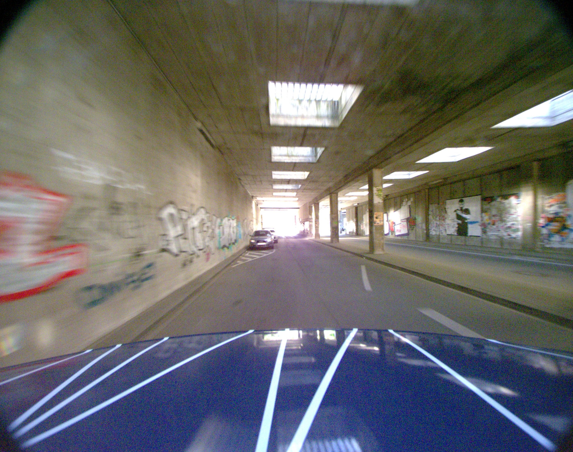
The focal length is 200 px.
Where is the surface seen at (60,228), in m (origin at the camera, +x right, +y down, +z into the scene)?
(-2.61, 0.00, 2.31)

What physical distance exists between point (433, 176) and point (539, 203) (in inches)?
202

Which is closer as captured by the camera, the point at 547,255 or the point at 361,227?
the point at 547,255

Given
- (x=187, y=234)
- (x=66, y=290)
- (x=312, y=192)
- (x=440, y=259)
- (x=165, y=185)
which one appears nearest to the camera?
(x=66, y=290)

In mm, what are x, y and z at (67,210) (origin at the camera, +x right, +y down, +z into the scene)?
(-2626, -212, 2401)

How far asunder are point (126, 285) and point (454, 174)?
18011 millimetres

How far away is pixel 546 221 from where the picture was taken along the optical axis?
31.8 ft

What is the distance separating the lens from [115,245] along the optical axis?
3.08 m

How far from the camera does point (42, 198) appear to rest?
7.04ft

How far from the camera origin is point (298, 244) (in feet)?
60.1

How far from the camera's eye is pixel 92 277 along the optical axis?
8.82 ft

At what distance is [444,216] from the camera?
1563cm

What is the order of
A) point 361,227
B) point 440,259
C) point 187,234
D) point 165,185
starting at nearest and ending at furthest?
point 165,185 < point 187,234 < point 440,259 < point 361,227

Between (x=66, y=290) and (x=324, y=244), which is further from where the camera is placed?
(x=324, y=244)

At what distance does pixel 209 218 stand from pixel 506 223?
51.9ft

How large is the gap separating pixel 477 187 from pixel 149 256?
17.8m

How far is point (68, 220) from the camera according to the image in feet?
7.88

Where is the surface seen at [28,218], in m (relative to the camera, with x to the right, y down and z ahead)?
(-2.60, -0.10, 2.02)

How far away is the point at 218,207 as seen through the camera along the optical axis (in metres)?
8.73

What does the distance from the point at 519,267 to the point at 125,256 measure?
12.0 m

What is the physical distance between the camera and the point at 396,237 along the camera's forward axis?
22.0 meters

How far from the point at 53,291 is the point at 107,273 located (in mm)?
714

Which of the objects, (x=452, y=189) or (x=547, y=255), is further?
(x=452, y=189)
